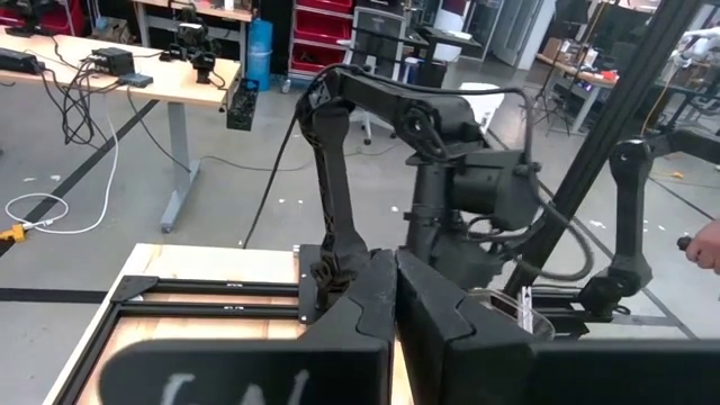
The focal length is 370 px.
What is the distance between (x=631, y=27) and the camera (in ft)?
15.249

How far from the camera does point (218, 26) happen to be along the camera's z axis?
368.7 centimetres

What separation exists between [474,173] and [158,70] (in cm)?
200.3

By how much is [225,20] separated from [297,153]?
1.787m

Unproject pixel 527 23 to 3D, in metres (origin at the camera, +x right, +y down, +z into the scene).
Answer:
(2.518, -2.808, 5.547)

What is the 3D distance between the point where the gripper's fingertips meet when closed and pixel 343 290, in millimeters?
564

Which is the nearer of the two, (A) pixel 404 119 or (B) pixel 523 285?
(A) pixel 404 119

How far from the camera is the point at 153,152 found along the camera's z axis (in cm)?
265.8

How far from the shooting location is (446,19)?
3.686 m

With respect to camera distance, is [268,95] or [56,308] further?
[268,95]

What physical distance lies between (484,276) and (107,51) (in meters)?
2.026

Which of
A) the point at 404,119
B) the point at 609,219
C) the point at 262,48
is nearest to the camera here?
the point at 404,119

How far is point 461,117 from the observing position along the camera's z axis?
1.321 ft

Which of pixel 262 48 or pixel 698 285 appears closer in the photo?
pixel 698 285

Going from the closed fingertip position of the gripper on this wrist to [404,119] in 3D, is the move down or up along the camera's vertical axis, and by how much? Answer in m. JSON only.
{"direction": "up", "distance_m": 0.115}

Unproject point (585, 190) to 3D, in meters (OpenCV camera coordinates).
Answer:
(0.363, -0.025, 0.591)

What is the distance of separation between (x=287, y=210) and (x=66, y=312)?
48.16 inches

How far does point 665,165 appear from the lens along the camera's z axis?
457.4 cm

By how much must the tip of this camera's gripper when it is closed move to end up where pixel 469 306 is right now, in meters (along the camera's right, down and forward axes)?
(0.010, 0.000, -0.040)

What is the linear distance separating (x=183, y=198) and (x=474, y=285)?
2.160 meters

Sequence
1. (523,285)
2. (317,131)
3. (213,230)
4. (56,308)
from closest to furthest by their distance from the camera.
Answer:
(317,131), (523,285), (56,308), (213,230)

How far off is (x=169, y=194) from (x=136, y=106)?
1412 mm

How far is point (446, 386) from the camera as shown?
0.208ft

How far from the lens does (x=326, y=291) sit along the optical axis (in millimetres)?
664

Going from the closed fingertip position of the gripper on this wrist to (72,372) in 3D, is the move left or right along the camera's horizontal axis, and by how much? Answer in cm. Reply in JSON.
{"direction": "left", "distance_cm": 42.8}

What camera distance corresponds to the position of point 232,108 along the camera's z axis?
1.945 m

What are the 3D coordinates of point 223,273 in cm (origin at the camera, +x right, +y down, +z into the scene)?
(-28.2, 13.7, 73.2)
